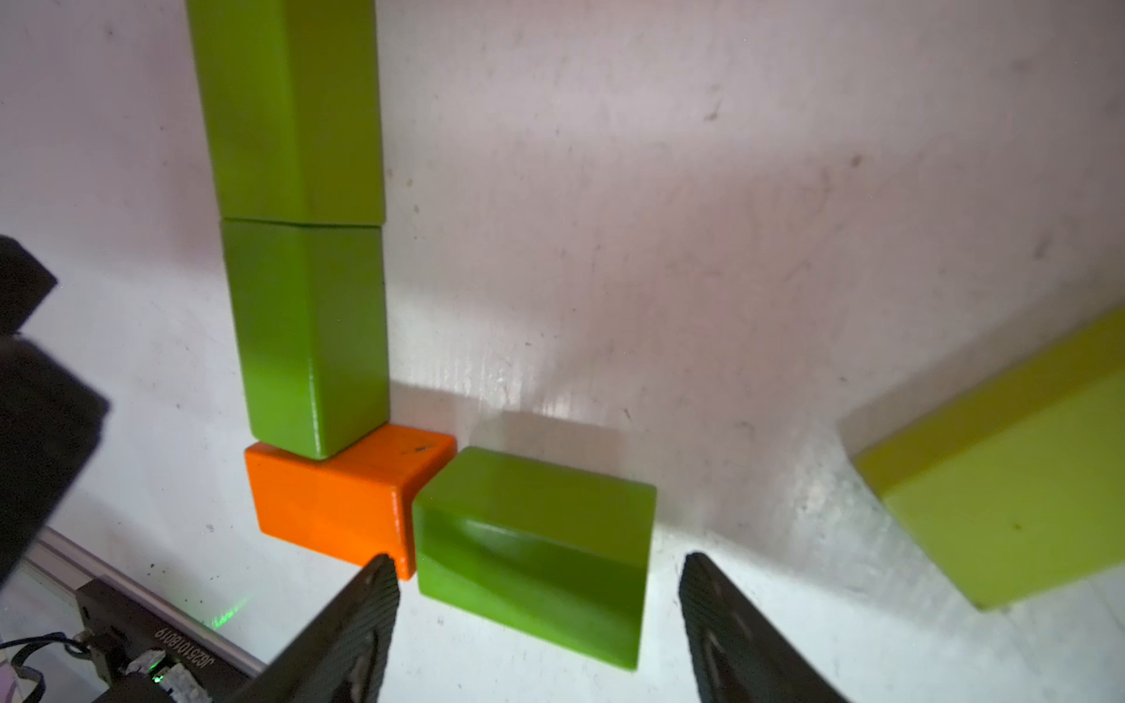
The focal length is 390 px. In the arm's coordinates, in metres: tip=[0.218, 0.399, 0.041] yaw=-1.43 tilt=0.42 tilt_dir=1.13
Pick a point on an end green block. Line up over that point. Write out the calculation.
End green block: at (536, 518)
Where the gripper would land: (549, 573)
Offset right in the picture ≈ -0.006 m
Offset up in the picture ≈ 0.009 m
Picture right, in the arm's axes = (cos(yaw), sin(yaw)) = (cos(-1.43), sin(-1.43)) = (0.140, -0.990)
Picture up, in the arm's axes = (-sin(yaw), cos(yaw)) = (0.990, 0.140)
Move = offset right · picture right + offset up · picture up = -0.006 · (0.140, -0.990) + 0.009 · (0.990, 0.140) = (0.008, 0.007) m
Target = tip + move = (0.218, 0.399) + (0.008, 0.007) = (0.226, 0.406) m
Distance to move = √(0.008² + 0.007²) = 0.011 m
Already lined up (within 0.02 m)? 0.011 < 0.02, so yes
